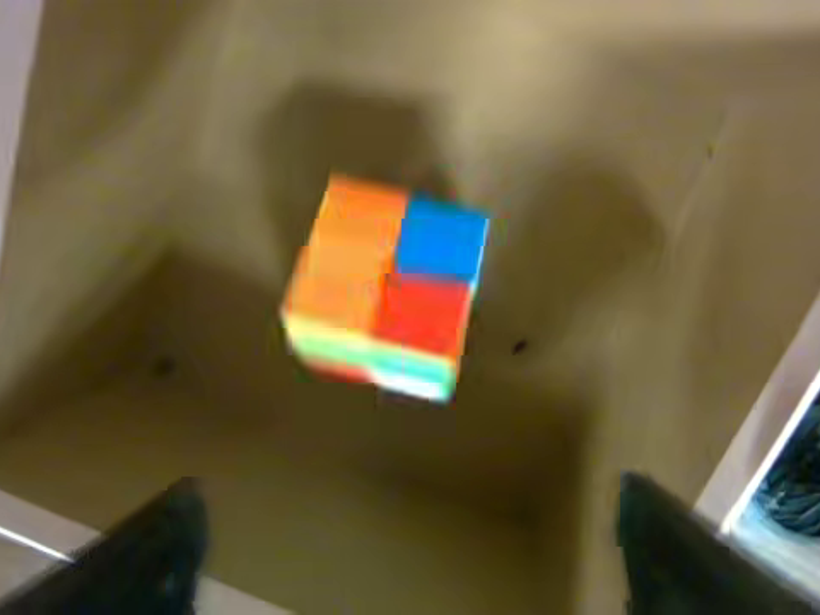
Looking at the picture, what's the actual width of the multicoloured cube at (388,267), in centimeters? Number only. 5.4
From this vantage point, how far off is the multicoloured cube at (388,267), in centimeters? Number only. 16.8
